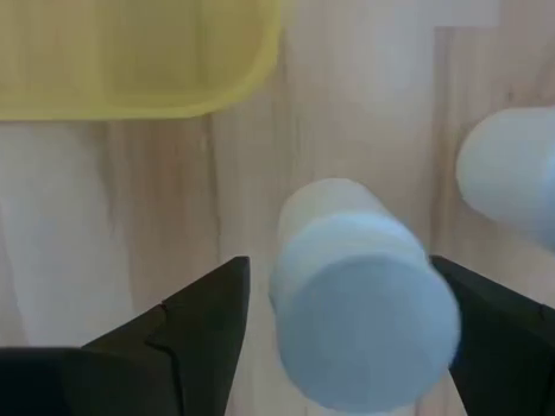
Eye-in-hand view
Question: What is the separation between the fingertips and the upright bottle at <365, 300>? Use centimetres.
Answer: Roughly 3.5 cm.

